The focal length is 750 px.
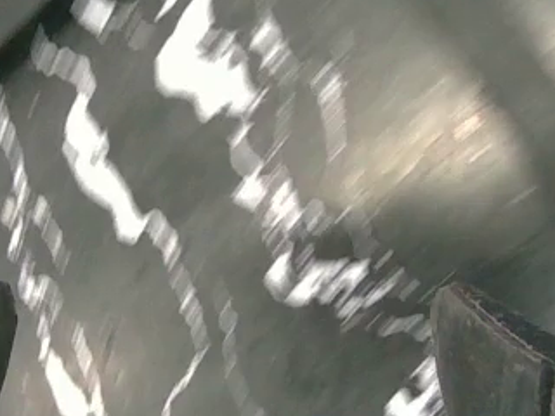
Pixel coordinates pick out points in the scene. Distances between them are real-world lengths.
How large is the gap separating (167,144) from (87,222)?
1.69 inches

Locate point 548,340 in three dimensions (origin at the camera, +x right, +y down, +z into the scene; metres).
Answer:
(0.039, 0.019, 0.109)

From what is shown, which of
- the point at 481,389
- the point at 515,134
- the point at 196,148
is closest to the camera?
the point at 481,389

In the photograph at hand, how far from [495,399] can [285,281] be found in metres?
0.14

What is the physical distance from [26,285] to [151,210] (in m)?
0.06

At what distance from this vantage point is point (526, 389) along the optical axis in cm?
10.1

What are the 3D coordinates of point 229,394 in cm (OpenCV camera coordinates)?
(-1.6, 6.4, 25.6)

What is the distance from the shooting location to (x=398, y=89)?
231 millimetres

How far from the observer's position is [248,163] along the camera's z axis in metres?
0.25

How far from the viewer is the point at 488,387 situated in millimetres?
117

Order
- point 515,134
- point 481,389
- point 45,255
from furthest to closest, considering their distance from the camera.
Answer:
point 45,255, point 515,134, point 481,389

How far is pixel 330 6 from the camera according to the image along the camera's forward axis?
0.773 feet

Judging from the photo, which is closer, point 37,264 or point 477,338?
point 477,338

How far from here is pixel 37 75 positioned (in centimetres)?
27.2

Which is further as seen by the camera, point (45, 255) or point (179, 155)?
point (45, 255)

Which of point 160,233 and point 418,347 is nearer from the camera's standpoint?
point 418,347

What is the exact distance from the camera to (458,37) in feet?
0.74

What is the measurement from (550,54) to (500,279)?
0.219 feet

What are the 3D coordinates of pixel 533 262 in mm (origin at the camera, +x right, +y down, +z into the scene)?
(75, 16, 222)

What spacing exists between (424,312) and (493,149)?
54mm

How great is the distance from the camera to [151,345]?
0.26 m

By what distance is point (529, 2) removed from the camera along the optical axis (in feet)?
0.71
